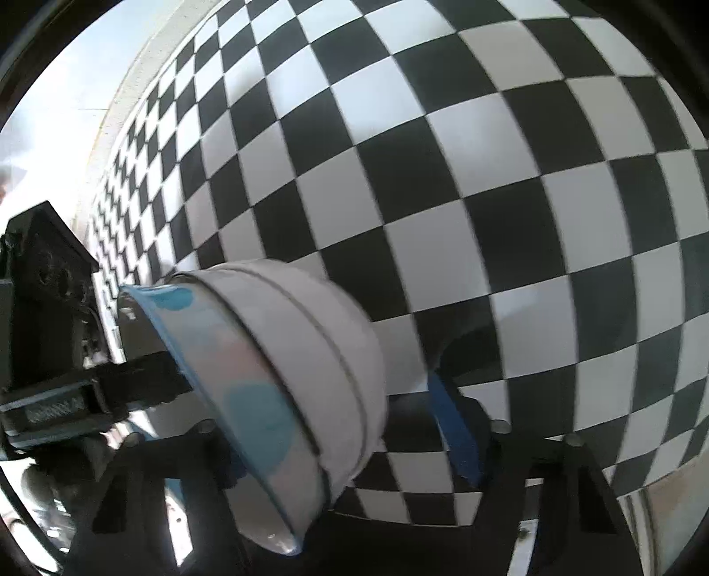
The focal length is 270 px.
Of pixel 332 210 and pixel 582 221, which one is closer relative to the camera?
pixel 582 221

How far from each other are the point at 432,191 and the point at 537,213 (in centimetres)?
4.6

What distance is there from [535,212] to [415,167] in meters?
0.054

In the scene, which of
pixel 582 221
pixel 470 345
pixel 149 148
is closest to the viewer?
pixel 582 221

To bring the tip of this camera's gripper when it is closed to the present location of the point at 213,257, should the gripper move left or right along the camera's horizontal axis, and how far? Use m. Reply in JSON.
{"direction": "left", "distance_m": 0.104}

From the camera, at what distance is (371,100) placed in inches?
4.14

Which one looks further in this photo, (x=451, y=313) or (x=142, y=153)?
(x=142, y=153)

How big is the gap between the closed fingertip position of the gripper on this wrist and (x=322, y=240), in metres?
0.070

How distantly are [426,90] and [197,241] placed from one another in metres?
0.188

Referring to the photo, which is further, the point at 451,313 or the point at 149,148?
the point at 149,148

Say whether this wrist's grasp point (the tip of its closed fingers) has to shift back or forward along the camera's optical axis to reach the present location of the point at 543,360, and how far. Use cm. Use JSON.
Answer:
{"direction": "back", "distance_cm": 2.9}

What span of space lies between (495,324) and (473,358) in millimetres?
20

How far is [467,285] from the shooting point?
110mm

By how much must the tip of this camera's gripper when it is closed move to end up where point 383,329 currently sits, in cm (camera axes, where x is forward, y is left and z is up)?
(0.5, -1.4, 2.3)

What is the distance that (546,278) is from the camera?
93mm

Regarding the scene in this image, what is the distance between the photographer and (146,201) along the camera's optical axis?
0.218 meters

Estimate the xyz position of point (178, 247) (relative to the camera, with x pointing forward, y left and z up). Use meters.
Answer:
(0.202, 0.153, 0.047)

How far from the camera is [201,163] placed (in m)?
0.167

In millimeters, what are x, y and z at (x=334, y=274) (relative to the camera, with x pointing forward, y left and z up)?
(139, 10, 13)

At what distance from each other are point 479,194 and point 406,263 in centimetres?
4.5

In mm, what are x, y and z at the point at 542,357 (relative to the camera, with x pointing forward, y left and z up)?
(100, -85, -25)

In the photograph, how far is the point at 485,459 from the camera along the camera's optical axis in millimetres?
65

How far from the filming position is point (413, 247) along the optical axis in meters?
0.117

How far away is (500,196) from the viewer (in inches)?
3.68

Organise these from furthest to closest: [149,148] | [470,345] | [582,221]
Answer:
[149,148], [470,345], [582,221]

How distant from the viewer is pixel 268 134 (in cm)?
13.6
